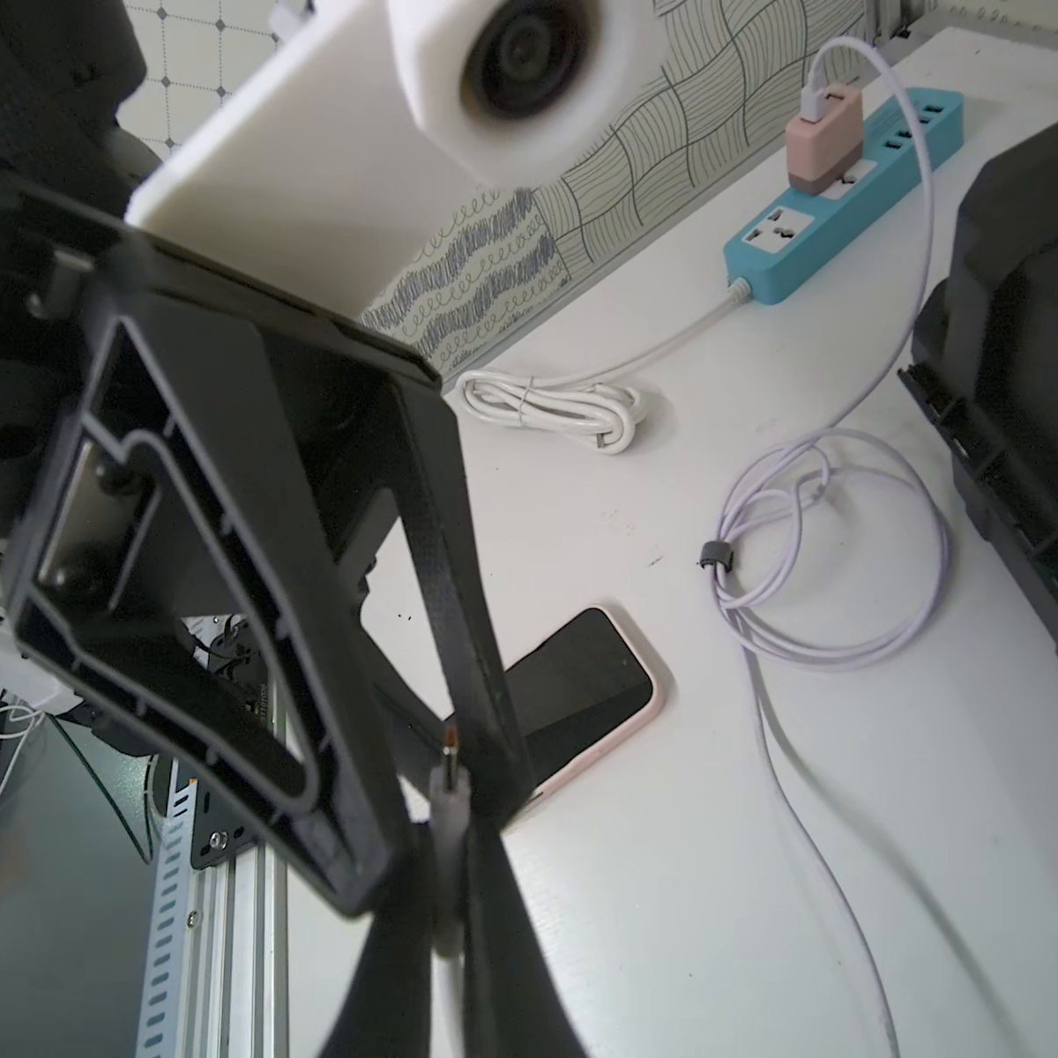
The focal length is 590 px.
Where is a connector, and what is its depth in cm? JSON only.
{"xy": [823, 134], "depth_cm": 39.8}
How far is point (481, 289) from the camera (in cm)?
65.3
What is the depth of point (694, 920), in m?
0.284
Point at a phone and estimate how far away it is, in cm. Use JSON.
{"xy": [583, 689], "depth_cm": 36.5}
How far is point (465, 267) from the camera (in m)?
0.634
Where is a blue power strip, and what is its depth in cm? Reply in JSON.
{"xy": [806, 226], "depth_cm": 42.0}
